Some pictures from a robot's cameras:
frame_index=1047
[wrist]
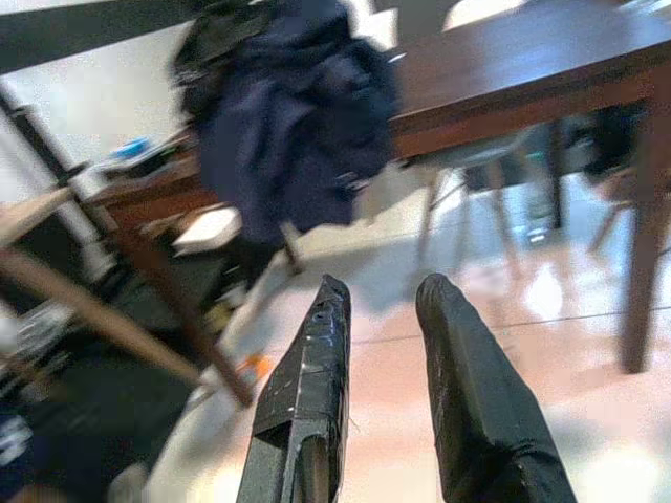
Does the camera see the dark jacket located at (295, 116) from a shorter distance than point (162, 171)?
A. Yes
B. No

A

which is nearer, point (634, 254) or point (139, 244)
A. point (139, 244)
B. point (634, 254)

B

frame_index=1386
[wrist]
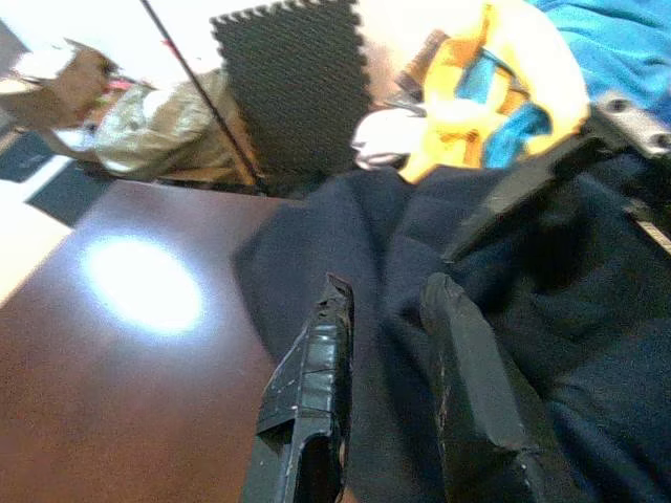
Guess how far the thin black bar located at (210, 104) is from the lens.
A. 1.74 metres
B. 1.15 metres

B

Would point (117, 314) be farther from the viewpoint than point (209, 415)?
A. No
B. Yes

B

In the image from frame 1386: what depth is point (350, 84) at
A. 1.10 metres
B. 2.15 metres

A

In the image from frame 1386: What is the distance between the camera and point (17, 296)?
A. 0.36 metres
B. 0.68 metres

A

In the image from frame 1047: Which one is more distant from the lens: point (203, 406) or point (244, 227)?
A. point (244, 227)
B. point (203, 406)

B

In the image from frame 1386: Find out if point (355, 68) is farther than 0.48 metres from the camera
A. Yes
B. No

A

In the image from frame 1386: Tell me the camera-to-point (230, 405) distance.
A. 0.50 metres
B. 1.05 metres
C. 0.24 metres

C

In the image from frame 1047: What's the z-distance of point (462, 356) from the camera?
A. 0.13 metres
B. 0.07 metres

B

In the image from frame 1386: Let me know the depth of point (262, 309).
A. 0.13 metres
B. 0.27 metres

B

